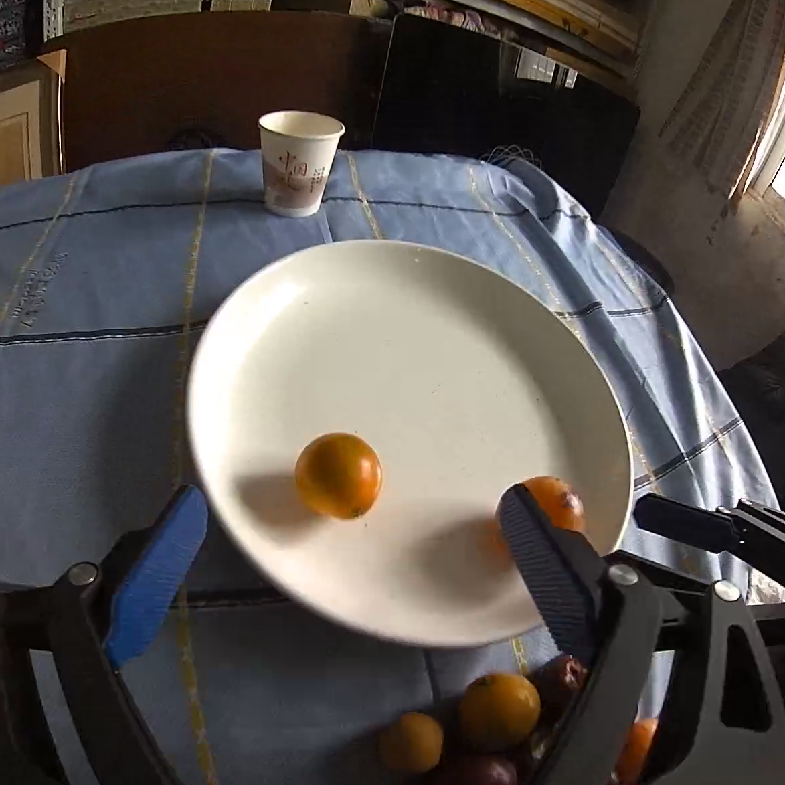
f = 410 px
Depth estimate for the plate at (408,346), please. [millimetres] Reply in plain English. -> The plate at (408,346) has a depth from the camera of 264 mm.
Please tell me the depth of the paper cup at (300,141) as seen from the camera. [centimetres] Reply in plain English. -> Seen from the camera, the paper cup at (300,141) lies at a depth of 28.2 cm.
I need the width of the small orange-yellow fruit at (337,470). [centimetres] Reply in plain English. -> The real-world width of the small orange-yellow fruit at (337,470) is close to 3.6 cm.
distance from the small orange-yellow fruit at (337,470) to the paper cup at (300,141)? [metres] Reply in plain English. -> A straight line from the small orange-yellow fruit at (337,470) to the paper cup at (300,141) would be 0.256 m long.
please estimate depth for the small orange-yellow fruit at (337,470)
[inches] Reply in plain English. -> The small orange-yellow fruit at (337,470) lies at roughly 6.3 in from the camera.
